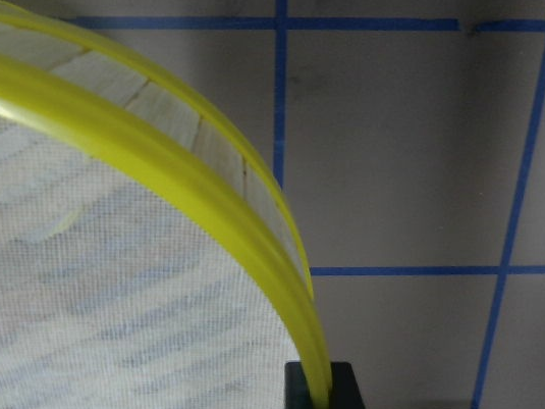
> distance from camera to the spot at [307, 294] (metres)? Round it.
Its depth is about 0.13 m.
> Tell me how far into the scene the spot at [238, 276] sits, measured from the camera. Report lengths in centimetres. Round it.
Maybe 16 cm.
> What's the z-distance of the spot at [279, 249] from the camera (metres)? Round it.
Around 0.12 m.
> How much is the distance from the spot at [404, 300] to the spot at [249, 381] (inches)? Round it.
Approximately 14 in.
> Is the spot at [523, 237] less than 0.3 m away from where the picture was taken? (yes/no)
No.
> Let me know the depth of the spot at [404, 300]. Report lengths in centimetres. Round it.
The spot at [404, 300] sits about 49 cm away.
